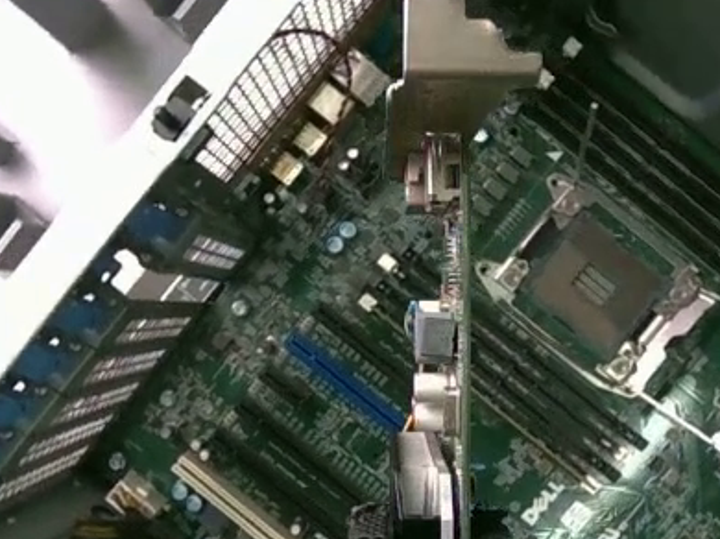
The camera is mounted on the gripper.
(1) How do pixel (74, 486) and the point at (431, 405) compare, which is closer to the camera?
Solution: point at (431, 405)
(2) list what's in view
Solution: motherboard, processor socket, black memory slots, blue expansion slot, edge-on circuit card, metal bracket, case frame
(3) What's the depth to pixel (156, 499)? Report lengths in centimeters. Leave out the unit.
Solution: 35.3
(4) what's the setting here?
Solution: It's the inside of an open computer case, looking at a green circuit board.
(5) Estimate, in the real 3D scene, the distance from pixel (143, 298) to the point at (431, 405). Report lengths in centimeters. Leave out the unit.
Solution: 15.3
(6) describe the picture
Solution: A close view into an open computer shows a circuit card seen edge-on in front of a green Dell motherboard with slots and a processor socket.
